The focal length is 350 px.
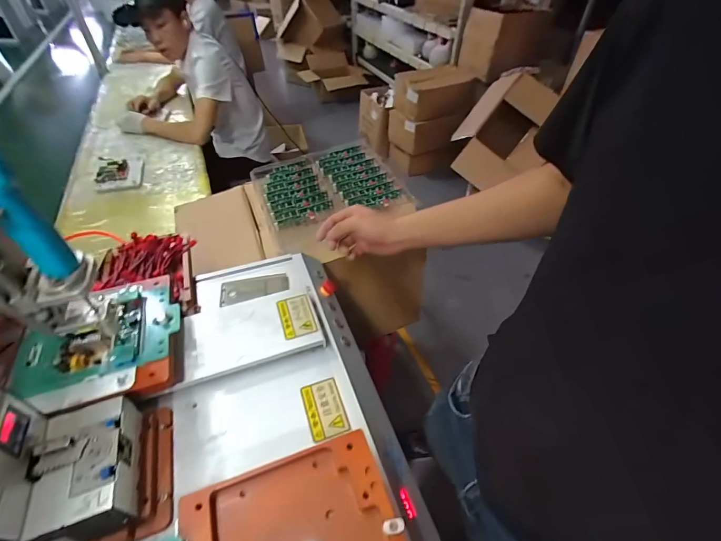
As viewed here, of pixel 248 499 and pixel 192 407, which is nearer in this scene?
pixel 248 499

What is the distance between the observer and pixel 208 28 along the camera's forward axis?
2.200 meters

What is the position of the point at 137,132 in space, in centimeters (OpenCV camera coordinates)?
(-88.9, -54.9, 139.0)

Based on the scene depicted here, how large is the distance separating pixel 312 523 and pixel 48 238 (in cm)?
38.3

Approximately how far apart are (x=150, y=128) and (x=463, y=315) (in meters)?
1.609

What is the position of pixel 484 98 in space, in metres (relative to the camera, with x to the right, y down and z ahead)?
(0.670, -0.932, 1.884)

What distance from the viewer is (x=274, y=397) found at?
49.8 centimetres

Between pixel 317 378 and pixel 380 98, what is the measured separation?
8.382ft

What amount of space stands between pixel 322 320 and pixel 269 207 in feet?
1.496

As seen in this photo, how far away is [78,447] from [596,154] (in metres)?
0.564

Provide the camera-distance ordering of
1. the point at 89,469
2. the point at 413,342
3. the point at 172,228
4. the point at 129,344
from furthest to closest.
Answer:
the point at 413,342 > the point at 172,228 > the point at 129,344 > the point at 89,469

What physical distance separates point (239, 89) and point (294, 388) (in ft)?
4.537

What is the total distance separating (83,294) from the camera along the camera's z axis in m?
0.374

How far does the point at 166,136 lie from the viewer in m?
1.409

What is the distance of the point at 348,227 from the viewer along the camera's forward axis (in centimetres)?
54.3

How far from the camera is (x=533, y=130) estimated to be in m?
1.866

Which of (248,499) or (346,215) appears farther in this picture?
(346,215)

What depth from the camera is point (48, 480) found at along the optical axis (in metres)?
0.349

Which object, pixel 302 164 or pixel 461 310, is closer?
pixel 302 164

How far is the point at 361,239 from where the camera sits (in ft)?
1.803

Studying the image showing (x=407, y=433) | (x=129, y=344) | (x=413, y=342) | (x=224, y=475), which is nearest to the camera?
(x=224, y=475)

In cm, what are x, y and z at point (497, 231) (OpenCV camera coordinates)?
(19.0, -5.5, 48.6)

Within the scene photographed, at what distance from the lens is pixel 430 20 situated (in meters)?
2.330
